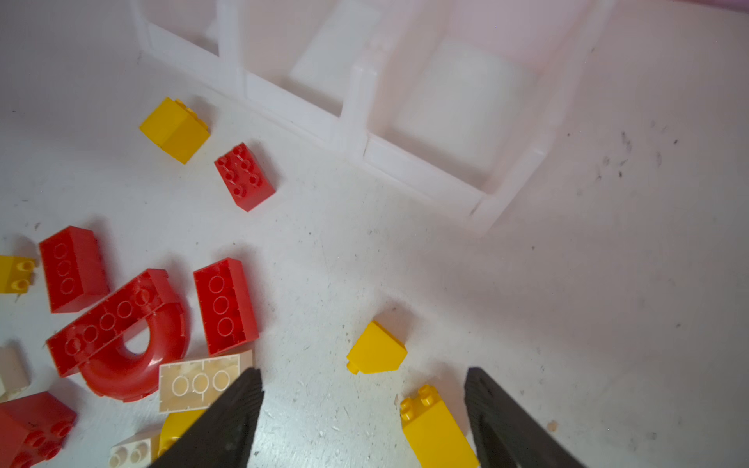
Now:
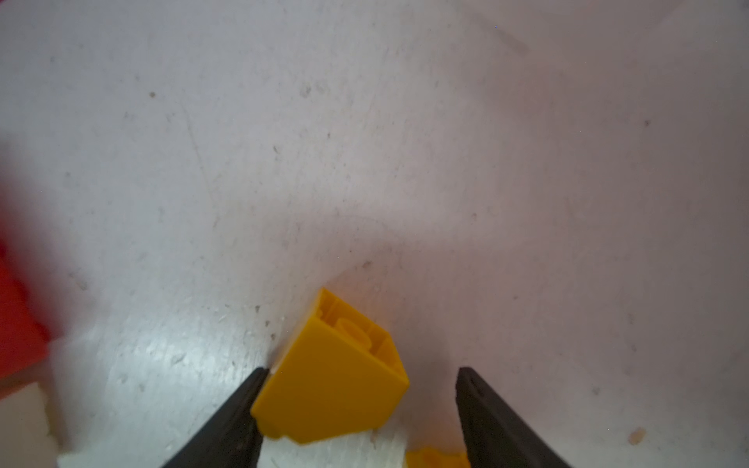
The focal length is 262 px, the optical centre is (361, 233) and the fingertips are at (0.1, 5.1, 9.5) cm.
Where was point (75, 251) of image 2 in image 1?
[272, 294]
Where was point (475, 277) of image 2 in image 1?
[447, 319]
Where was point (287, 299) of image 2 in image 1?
[356, 323]
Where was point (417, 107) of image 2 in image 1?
[417, 239]
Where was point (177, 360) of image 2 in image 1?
[306, 348]
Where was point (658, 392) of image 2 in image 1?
[562, 398]
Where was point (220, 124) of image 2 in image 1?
[334, 245]
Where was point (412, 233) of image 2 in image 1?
[415, 296]
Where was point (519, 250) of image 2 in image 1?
[469, 308]
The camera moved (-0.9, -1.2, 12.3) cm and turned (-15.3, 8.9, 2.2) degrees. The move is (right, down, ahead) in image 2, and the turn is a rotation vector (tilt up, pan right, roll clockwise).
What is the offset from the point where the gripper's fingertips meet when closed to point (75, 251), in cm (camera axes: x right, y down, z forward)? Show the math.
Same point in image 1: (272, 294)
Lens distortion: small
Without the rotation = (272, 294) rotated by (15.3, -8.9, -2.2) degrees = (228, 229)
Parallax in x = 228 − 75 = 153 px
Pixels from centre = 228 − 361 = -133 px
Depth = (focal length × move right − pixels from centre × move ahead) ÷ parallax = (262 × (-0.9) − (-133) × 12.3) ÷ 153 = (-235.8 − (-1635.9)) ÷ 153 = 1400.1 ÷ 153 = 9.2 cm
Right of the camera = (x − centre x) × depth ÷ focal length = (75 − 361) × 9.2 ÷ 262 = -10.0 cm
Down from the camera = (y − centre y) × depth ÷ focal length = (251 − 233) × 9.2 ÷ 262 = 0.6 cm
From the fingertips = (right, down, depth) − fingertips = (-10.0, 0.6, 9.2) − (0.1, 5.1, 9.5) = (-10.1, -4.5, -0.3) cm
Between the fingers? no
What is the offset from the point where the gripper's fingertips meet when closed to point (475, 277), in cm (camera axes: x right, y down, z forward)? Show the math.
Same point in image 1: (447, 319)
Lens distortion: small
Without the rotation = (447, 319) rotated by (15.3, -8.9, -2.2) degrees = (402, 242)
Parallax in x = 402 − 475 = -73 px
Pixels from centre = 402 − 361 = 41 px
Depth = (focal length × move right − pixels from centre × move ahead) ÷ parallax = (262 × (-0.9) − 41 × 12.3) ÷ (-73) = (-235.8 − 504.3) ÷ (-73) = -740.1 ÷ (-73) = 10.1 cm
Right of the camera = (x − centre x) × depth ÷ focal length = (475 − 361) × 10.1 ÷ 262 = 4.4 cm
Down from the camera = (y − centre y) × depth ÷ focal length = (277 − 233) × 10.1 ÷ 262 = 1.7 cm
From the fingertips = (right, down, depth) − fingertips = (4.4, 1.7, 10.1) − (0.1, 5.1, 9.5) = (4.3, -3.4, 0.6) cm
Between the fingers? no
